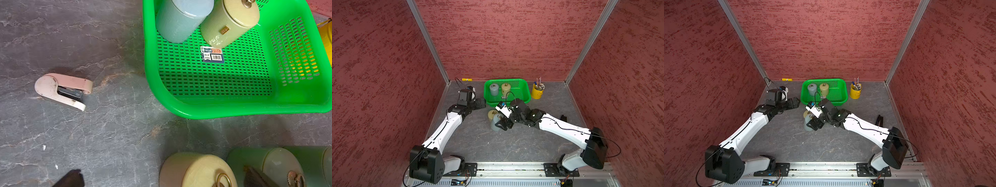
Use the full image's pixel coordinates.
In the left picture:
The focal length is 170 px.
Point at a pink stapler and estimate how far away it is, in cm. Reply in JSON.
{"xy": [62, 90], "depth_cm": 23.4}
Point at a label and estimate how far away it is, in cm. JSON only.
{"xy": [211, 53], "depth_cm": 36.5}
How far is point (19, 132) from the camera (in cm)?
22.2
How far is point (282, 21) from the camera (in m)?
0.40
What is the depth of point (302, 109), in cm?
27.2
